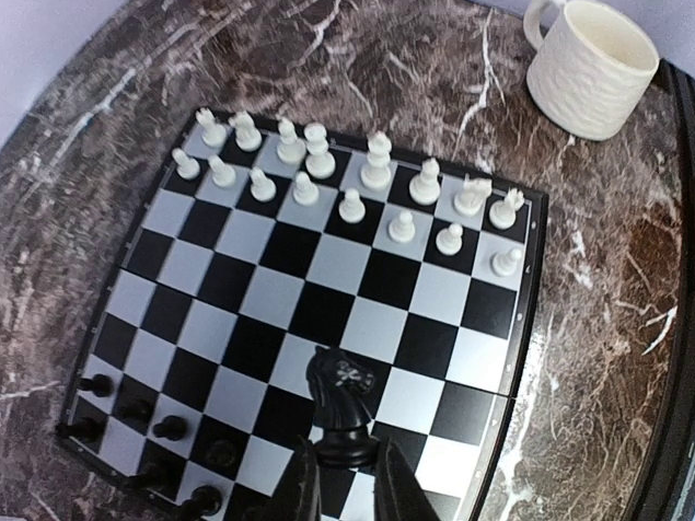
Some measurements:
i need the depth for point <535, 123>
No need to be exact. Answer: Roughly 28 centimeters from the viewpoint.
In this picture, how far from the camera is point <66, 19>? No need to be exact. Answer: Depth: 33 centimeters.
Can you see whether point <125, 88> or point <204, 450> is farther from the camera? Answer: Point <125, 88> is the farther one.
